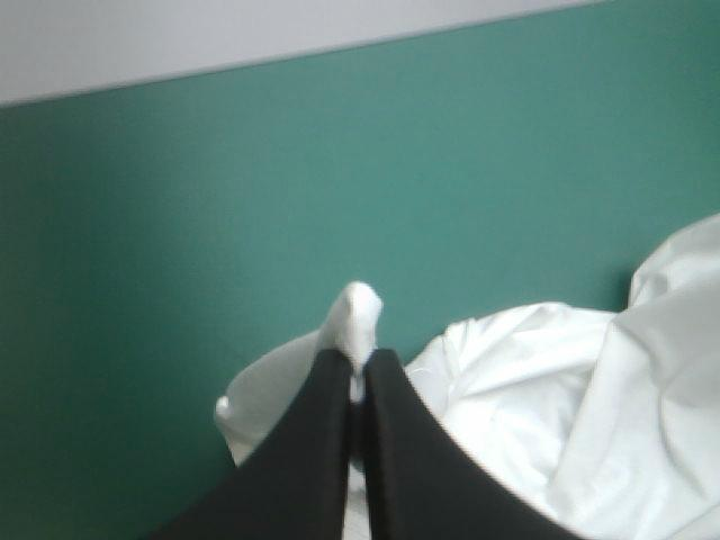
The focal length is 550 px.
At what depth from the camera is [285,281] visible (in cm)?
42.2

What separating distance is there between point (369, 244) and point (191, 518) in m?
0.386

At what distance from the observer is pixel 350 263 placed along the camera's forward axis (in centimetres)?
43.6

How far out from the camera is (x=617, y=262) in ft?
1.552

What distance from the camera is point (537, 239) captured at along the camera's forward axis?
0.471 m

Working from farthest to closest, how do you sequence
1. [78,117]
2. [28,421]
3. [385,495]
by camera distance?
1. [78,117]
2. [28,421]
3. [385,495]

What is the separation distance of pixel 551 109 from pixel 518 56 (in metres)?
0.066

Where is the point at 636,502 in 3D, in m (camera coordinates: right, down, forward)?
(0.191, 0.177, 0.382)

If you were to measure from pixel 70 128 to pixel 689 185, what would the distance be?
541 mm

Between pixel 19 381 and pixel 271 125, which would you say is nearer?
pixel 19 381

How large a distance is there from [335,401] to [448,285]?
35.7 cm

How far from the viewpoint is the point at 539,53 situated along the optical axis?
557mm

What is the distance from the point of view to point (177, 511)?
350mm

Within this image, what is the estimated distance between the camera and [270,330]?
40.5 cm

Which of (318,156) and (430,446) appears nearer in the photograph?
(430,446)

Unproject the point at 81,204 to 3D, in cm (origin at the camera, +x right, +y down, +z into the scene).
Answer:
(-20.7, -2.9, 42.4)

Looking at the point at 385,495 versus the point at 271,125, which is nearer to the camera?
the point at 385,495

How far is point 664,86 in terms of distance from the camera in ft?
1.851

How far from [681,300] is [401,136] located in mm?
256

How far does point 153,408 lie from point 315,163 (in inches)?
8.89

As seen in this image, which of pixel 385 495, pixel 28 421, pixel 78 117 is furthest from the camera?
pixel 78 117

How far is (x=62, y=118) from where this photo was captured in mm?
452

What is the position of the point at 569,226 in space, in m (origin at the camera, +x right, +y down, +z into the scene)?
(0.184, -0.014, 0.481)
